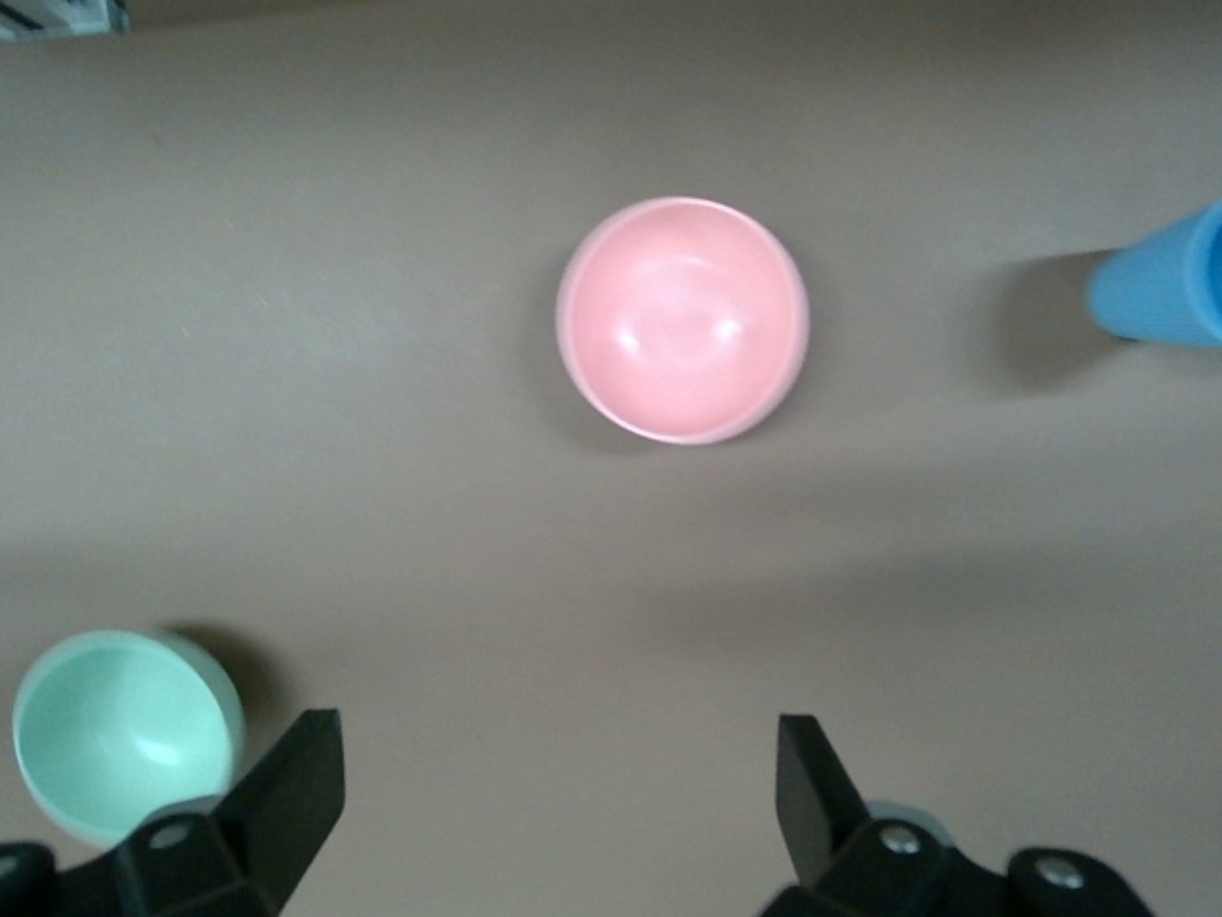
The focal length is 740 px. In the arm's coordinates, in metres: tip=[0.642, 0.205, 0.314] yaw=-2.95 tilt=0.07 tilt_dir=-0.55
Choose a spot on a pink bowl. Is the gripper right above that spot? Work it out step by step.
Pink bowl: at (680, 314)
Where the gripper would land: (619, 518)
Offset right in the image ≈ 0.040 m
Offset up in the image ≈ 0.129 m
Image right, in the arm's axes = (cos(yaw), sin(yaw)) = (cos(-2.95), sin(-2.95)) = (-0.982, -0.190)
Image up, in the arm's axes = (-sin(yaw), cos(yaw)) = (0.190, -0.982)
Move = offset right × image right + offset up × image up = 0.040 × (-0.982, -0.190) + 0.129 × (0.190, -0.982) = (-0.015, -0.134) m
Target = tip + move = (0.642, 0.205) + (-0.015, -0.134) = (0.627, 0.071) m
Length of the move = √((-0.015)² + (-0.134)²) = 0.135 m
Lined up (within 0.02 m)? 0.135 ≥ 0.02, so no
